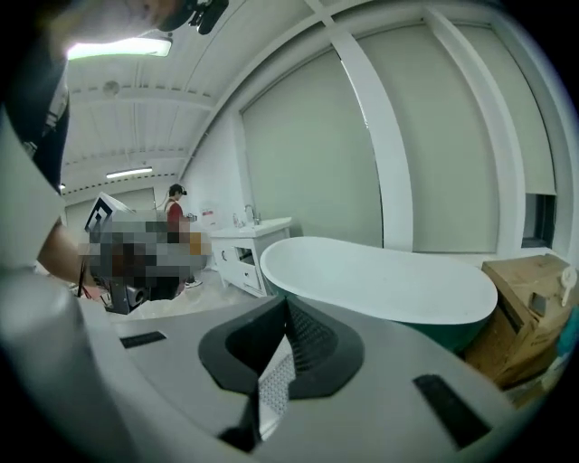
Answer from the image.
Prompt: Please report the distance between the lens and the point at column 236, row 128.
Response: 1.623 metres

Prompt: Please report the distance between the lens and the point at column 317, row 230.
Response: 1.342 metres

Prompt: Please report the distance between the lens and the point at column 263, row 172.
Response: 1.612 metres

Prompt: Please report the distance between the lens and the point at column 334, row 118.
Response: 0.971 metres

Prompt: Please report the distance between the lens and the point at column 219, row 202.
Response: 2.168 metres

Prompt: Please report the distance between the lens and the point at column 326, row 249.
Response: 1.051 metres

